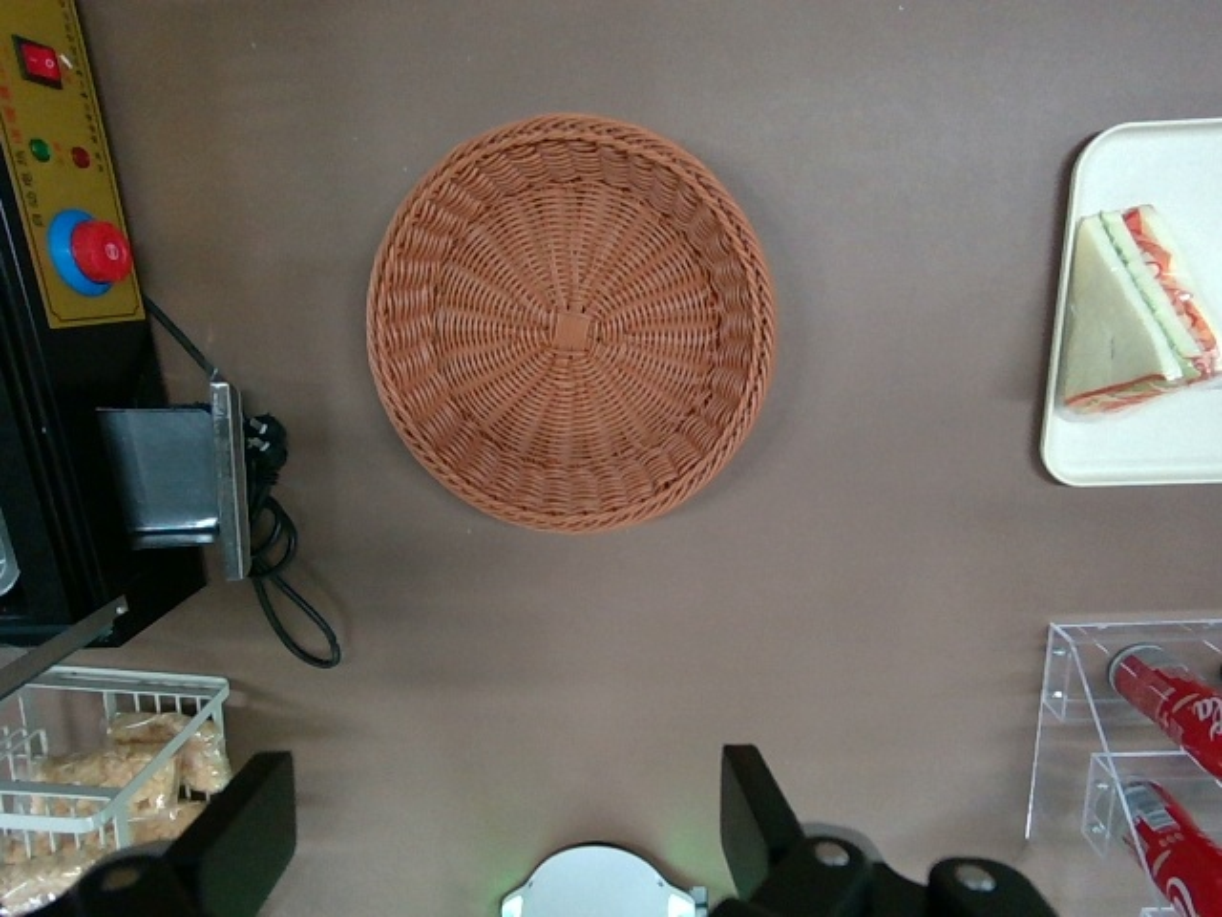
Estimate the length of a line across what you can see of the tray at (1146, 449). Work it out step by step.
Real size: about 26.7 cm
Opposite edges: (1130, 123), (1130, 484)
Size in the image = 484 - 123 = 361 px
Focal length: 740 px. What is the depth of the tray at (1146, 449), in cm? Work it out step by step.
Depth = focal length * real size / size in the image = 740 * 26.7 / 361 = 54.7 cm
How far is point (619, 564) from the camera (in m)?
0.631
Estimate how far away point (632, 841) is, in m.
0.706
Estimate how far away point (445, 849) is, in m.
0.720
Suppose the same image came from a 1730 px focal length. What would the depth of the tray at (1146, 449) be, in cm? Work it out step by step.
Depth = focal length * real size / size in the image = 1730 * 26.7 / 361 = 128.0 cm
